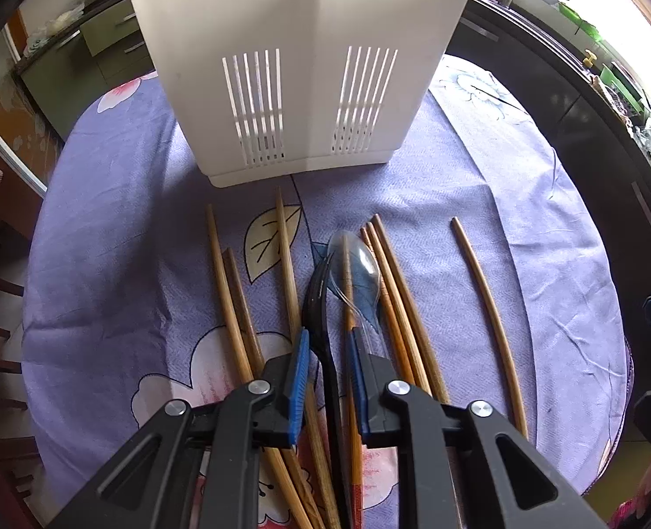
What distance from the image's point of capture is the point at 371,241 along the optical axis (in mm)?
163

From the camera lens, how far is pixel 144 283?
0.467 ft

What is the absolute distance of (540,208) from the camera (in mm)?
191

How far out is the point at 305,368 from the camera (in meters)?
0.098

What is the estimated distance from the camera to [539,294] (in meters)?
0.161

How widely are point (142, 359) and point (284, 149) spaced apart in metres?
0.151

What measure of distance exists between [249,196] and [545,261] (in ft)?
0.772

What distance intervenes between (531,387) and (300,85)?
0.772 feet

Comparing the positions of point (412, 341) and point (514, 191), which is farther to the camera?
point (514, 191)

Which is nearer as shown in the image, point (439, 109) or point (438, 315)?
point (438, 315)

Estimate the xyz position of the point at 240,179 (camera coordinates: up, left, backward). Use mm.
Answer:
(55, 55, -165)

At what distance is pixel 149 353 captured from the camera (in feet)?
0.422

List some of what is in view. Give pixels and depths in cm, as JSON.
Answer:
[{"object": "black fork", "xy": [321, 330], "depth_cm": 13.9}, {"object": "white holder", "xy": [294, 83], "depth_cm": 10.3}]

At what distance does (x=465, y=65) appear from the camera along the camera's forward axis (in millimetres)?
279

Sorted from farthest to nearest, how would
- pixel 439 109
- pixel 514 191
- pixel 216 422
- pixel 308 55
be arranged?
pixel 439 109 > pixel 514 191 > pixel 308 55 > pixel 216 422

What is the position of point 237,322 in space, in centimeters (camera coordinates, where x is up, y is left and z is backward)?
(-3.1, 4.8, -14.0)

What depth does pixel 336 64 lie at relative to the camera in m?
0.097

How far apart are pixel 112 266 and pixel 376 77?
7.72 inches
